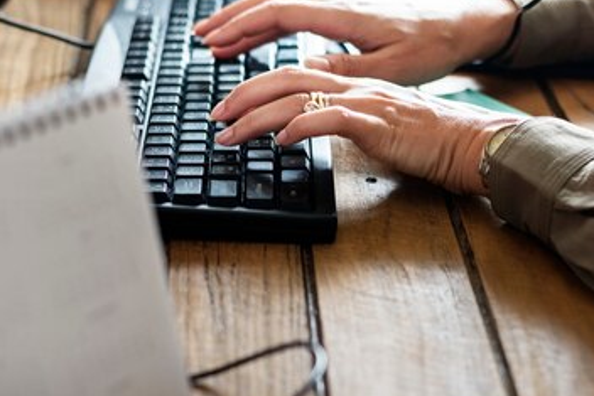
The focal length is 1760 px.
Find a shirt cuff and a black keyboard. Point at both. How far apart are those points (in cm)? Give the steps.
Shirt cuff: at (537, 171), depth ≈ 109.7 cm
Black keyboard: at (188, 127), depth ≈ 114.7 cm
Offset across the image ≈ 22.3 cm
Depth offset = 114.7 - 109.7 = 5.0 cm
Total distance = √(offset across the image² + depth offset²) = √(22.3² + 5.0²) = 22.9 cm
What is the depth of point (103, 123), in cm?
85.0
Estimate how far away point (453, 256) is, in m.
1.083
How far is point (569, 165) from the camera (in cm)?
109.1
